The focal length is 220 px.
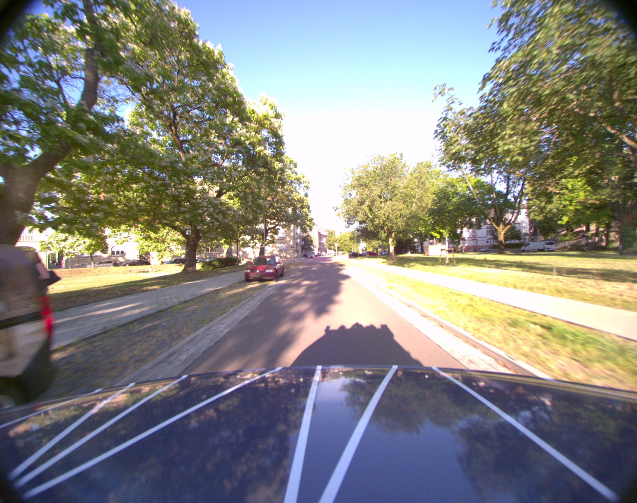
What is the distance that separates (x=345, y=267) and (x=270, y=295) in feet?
46.8

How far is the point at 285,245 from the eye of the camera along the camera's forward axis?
60.5 m

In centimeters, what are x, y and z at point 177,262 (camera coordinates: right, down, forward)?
(-2860, 172, 4489)

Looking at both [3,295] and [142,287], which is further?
[142,287]

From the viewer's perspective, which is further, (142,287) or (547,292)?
(142,287)

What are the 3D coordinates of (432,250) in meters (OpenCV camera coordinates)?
(17.69, -0.61, 35.05)

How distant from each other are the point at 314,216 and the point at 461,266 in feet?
84.7

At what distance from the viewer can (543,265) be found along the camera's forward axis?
13678 mm

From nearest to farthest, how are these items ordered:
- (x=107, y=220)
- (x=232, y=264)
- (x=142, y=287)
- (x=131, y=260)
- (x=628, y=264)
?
(x=107, y=220)
(x=142, y=287)
(x=628, y=264)
(x=232, y=264)
(x=131, y=260)

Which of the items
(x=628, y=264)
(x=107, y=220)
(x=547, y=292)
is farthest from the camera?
(x=628, y=264)

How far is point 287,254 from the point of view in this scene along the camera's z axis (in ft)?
198

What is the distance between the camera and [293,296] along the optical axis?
27.6ft

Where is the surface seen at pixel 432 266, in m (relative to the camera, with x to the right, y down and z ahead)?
(7.92, 0.90, 15.65)

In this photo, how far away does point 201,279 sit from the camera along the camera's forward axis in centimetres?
1391

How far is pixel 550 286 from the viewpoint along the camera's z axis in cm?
720

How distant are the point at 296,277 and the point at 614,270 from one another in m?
16.0

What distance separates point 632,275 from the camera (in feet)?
27.1

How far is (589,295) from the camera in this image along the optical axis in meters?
5.91

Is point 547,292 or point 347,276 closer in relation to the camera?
point 547,292

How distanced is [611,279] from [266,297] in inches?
489

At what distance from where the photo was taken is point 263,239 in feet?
113

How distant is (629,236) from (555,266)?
10.6 metres

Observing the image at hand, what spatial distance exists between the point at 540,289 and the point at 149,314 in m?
11.7
